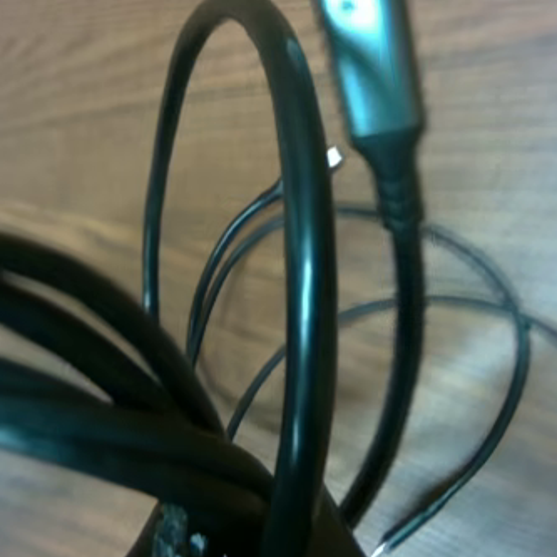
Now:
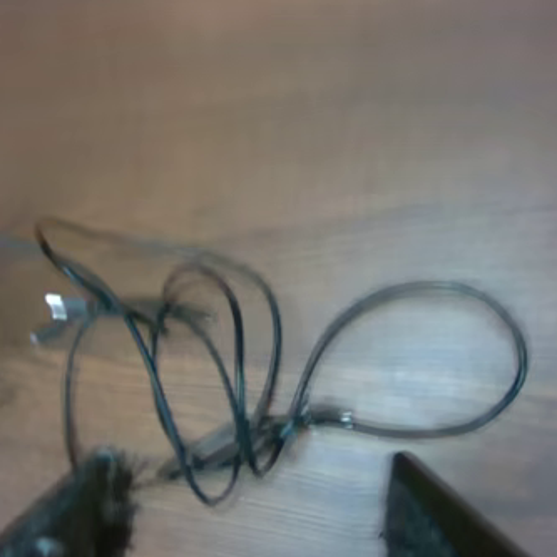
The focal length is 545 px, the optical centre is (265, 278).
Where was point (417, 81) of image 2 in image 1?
out of view
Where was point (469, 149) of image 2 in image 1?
out of view
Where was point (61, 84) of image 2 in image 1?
out of view
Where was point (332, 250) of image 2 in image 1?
[550, 85]
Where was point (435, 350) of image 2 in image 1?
out of view
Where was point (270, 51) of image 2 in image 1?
out of view
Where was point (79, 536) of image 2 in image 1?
on the gripper
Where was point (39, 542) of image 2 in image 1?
on the gripper
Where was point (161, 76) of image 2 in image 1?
out of view
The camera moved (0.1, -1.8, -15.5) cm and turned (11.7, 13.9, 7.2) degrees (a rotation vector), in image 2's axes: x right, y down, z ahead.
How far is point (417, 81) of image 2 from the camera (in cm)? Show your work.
Match in image 1: out of view, so can't triangulate
Depth: about 41.1 cm
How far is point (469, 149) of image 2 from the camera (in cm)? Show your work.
Match in image 1: out of view, so can't triangulate
Depth: about 38.6 cm
